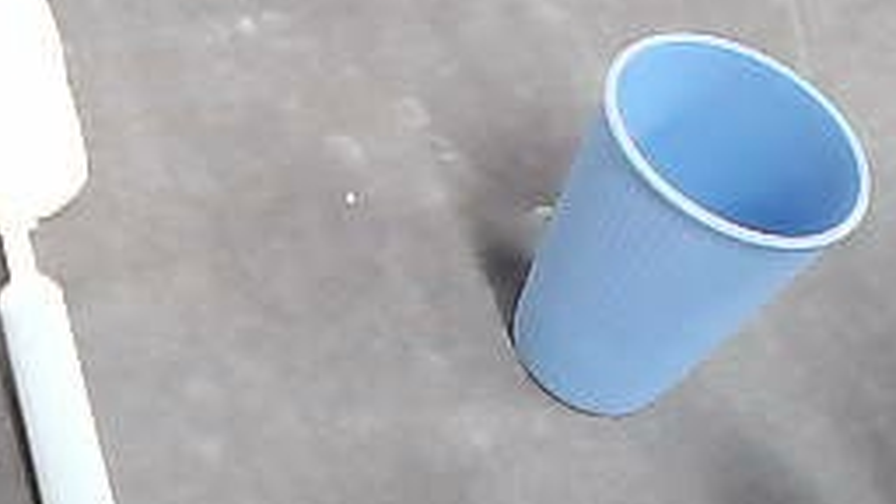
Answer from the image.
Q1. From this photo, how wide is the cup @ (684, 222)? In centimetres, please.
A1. 7.1 cm

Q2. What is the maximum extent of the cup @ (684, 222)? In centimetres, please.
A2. 12.4 cm

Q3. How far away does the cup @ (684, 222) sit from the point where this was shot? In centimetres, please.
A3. 43.2 cm

